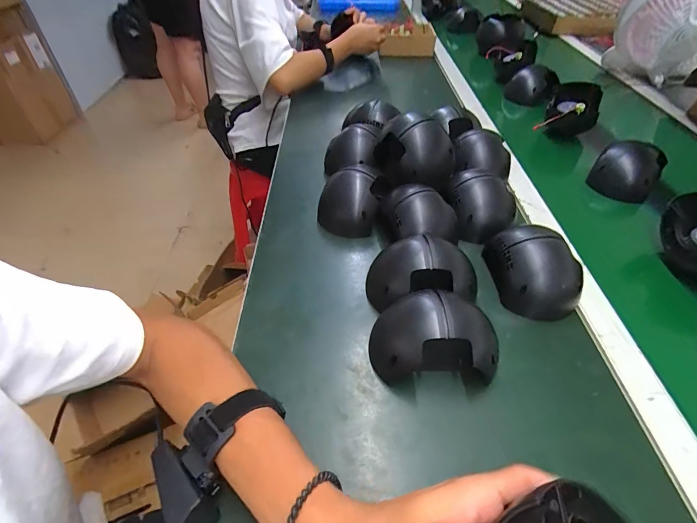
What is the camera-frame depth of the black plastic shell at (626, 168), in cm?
60.8
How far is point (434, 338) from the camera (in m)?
0.346
